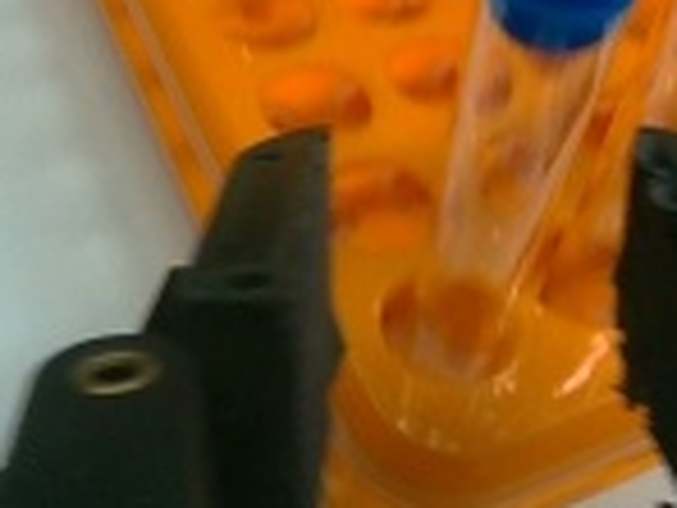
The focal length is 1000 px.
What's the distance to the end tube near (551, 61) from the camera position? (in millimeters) Looks like 92 mm.
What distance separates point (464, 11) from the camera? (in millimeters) The camera is 177 mm from point (464, 11).
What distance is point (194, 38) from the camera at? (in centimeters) Approximately 16.7 cm.
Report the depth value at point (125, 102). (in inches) Close to 8.8 in.
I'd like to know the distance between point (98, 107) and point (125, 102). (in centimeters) I get 0.6 cm.
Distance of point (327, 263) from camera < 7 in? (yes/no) Yes
